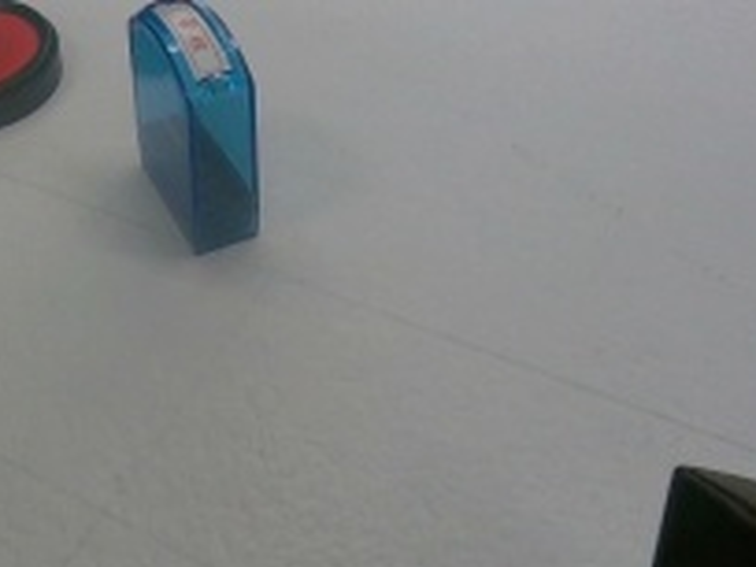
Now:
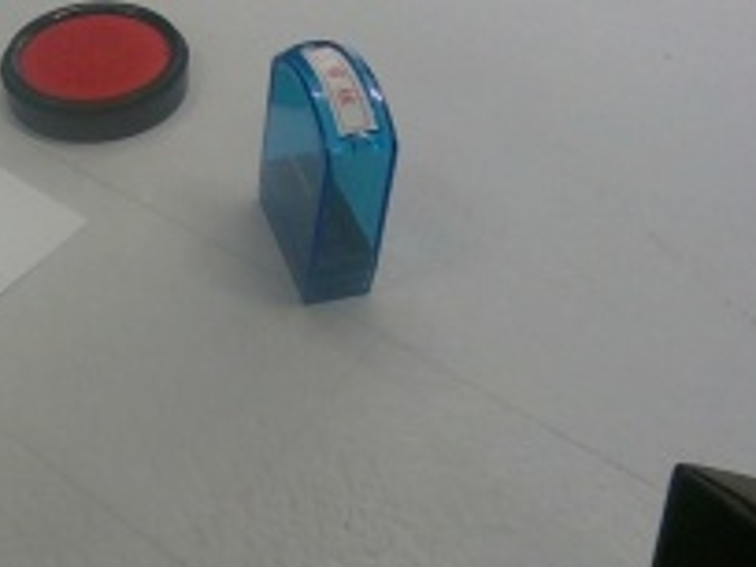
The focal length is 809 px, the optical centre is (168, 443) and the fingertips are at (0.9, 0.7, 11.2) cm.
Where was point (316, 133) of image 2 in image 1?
[176, 85]
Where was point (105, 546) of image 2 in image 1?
[29, 507]
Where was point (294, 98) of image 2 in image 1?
[153, 56]
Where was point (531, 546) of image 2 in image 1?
[437, 445]
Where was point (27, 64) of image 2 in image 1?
out of view
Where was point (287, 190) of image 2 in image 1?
[164, 150]
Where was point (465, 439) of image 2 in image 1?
[363, 356]
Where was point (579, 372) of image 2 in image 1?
[465, 280]
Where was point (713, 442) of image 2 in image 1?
[600, 327]
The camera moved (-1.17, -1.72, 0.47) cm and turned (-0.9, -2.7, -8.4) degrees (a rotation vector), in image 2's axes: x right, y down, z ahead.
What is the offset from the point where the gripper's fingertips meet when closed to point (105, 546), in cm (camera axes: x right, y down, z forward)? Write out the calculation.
Match in image 1: (29, 507)
Lens distortion: small
With the camera's turn undone = (29, 507) rotated by (0.9, 2.7, 8.4) degrees = (61, 476)
Parallax in y = 476 - 546 = -70 px
Pixels from centre = 476 - 443 = 33 px
Depth = (focal length * move down - pixels from centre * move ahead) / parallax = (809 * (-1.72) - 33 * 0.47) / (-70) = (-1391.48 - 15.51) / (-70) = -1406.99 / (-70) = 20.1 cm
Right of the camera = (x - centre x) * depth / focal length = (105 - 168) * 20.1 / 809 = -1.6 cm
Down from the camera = (y - centre y) * depth / focal length = (546 - 443) * 20.1 / 809 = 2.6 cm
From the fingertips = (right, down, depth) - fingertips = (-1.6, 2.6, 20.1) - (0.9, 0.7, 11.2) = (-2.5, 1.9, 8.9) cm
Would closing now pinch that exact spot? no
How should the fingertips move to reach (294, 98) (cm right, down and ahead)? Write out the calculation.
Match in image 1: (153, 56)
Lens distortion: small
With the camera's turn undone = (153, 56) rotated by (0.9, 2.7, 8.4) degrees = (249, 44)
Parallax in y = 44 - 98 = -54 px
Pixels from centre = 44 - 443 = -399 px
Depth = (focal length * move down - pixels from centre * move ahead) / parallax = (809 * (-1.72) - (-399) * 0.47) / (-54) = (-1391.48 - (-187.53)) / (-54) = -1203.95 / (-54) = 22.3 cm
Right of the camera = (x - centre x) * depth / focal length = (294 - 168) * 22.3 / 809 = 3.5 cm
Down from the camera = (y - centre y) * depth / focal length = (98 - 443) * 22.3 / 809 = -9.5 cm
From the fingertips = (right, down, depth) - fingertips = (3.5, -9.5, 22.3) - (0.9, 0.7, 11.2) = (2.6, -10.2, 11.1) cm
Would closing now pinch that exact spot? no
